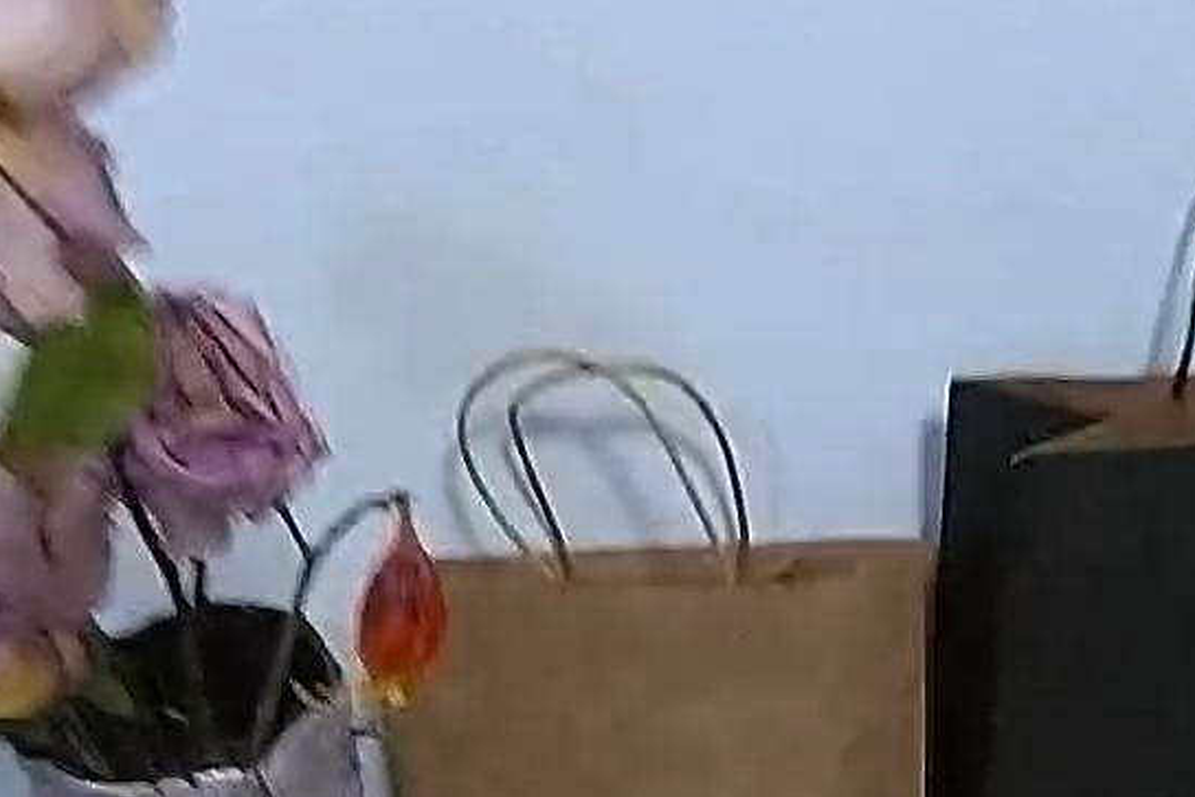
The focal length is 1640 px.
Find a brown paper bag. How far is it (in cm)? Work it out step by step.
Position in the image: (734, 694)
Edge pixels: (393, 752), (922, 771)
Span in the image = √((922 - 393)² + (771 - 752)²) = 529 px
Real span ≈ 20.5 cm
Depth = focal length × real span / span in the image = 1640 × 20.5 / 529 = 63.6 cm
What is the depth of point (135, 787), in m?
0.547
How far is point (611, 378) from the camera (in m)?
0.605
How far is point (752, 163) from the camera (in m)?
0.569
